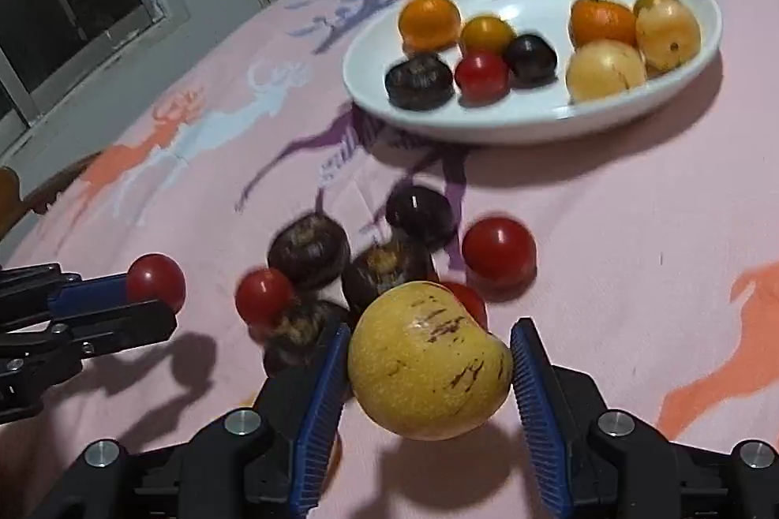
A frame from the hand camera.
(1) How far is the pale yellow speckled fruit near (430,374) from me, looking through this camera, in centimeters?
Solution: 10.2 cm
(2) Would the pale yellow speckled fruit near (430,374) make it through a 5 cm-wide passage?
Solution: yes
